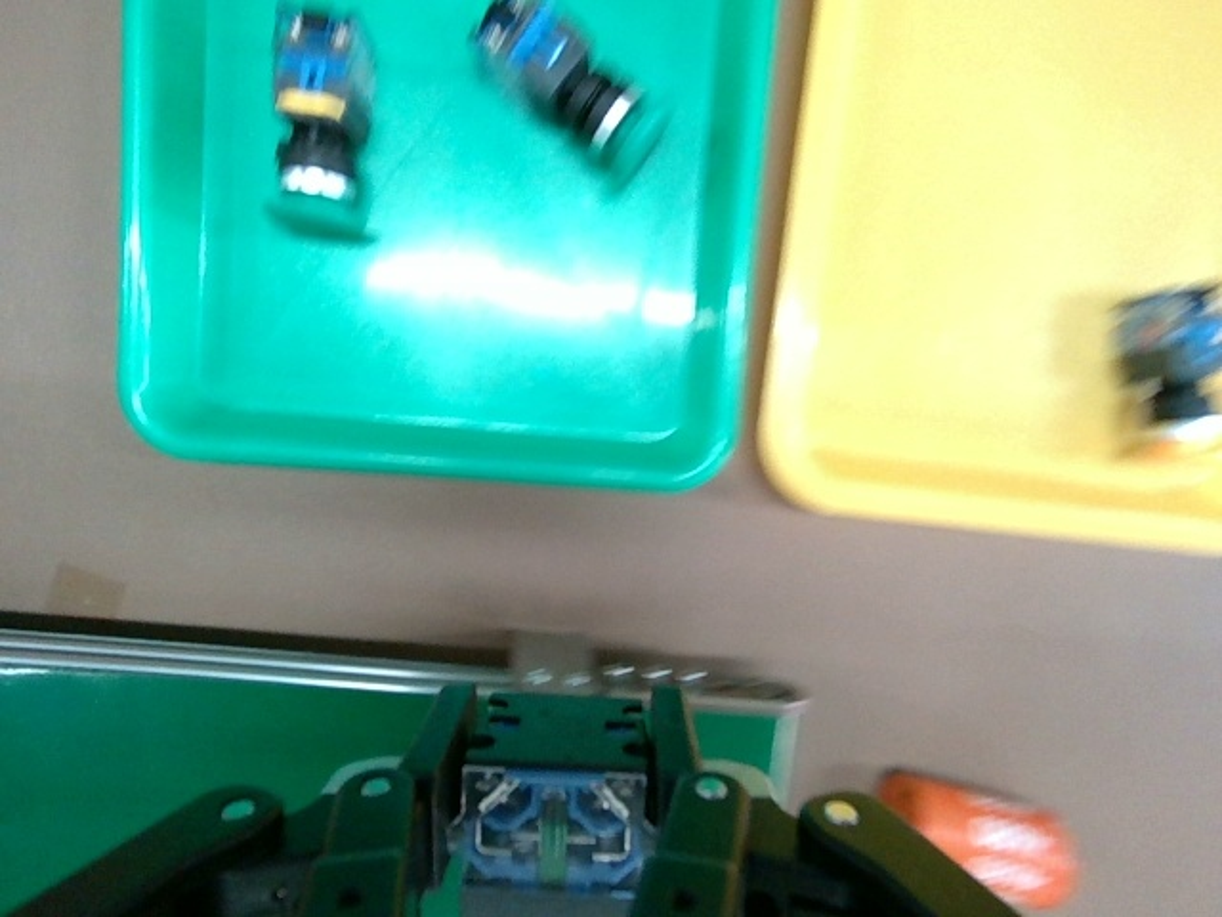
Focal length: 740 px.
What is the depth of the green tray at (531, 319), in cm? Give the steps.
Real size: about 25.2 cm
Edges: (123, 234), (755, 245)
Size in the image = sqrt((755 - 123)^2 + (245 - 234)^2) = 632 px
Distance from the camera = focal length * real size / size in the image = 740 * 25.2 / 632 = 29.5 cm
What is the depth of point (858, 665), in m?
0.360
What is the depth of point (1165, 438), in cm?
33.6
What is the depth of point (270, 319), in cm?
31.6
